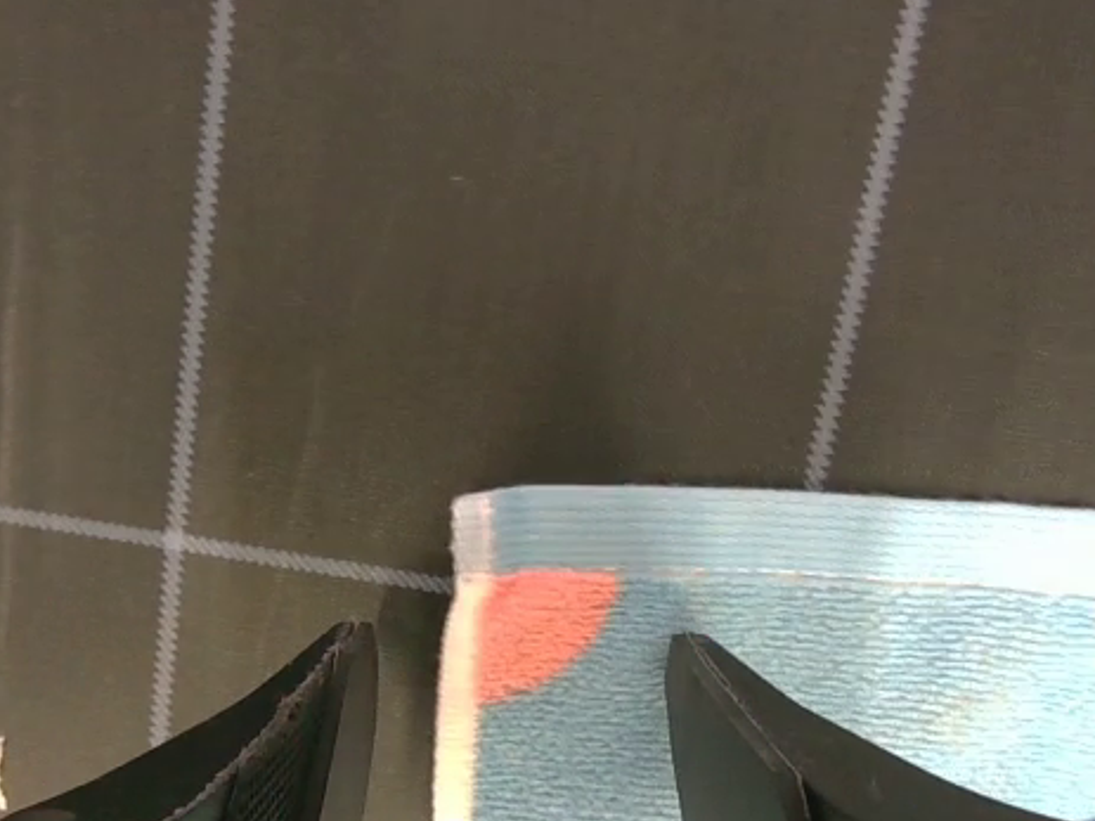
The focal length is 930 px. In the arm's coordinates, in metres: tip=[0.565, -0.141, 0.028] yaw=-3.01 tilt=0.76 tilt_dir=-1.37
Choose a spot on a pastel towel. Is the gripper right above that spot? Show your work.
Pastel towel: at (1055, 658)
Where the gripper would land: (524, 646)
Offset right in the image ≈ 0.088 m
Offset up in the image ≈ -0.001 m
Image right, in the arm's axes = (cos(yaw), sin(yaw)) = (cos(-3.01), sin(-3.01)) = (-0.991, -0.131)
Image up, in the arm's axes = (-sin(yaw), cos(yaw)) = (0.131, -0.991)
Move = offset right · image right + offset up · image up = 0.088 · (-0.991, -0.131) + (-0.001) · (0.131, -0.991) = (-0.087, -0.011) m
Goal = tip + move = (0.565, -0.141) + (-0.087, -0.011) = (0.478, -0.152) m
Distance to move = √((-0.087)² + (-0.011)²) = 0.088 m
Lined up (within 0.02 m)? 0.088 ≥ 0.02, so no
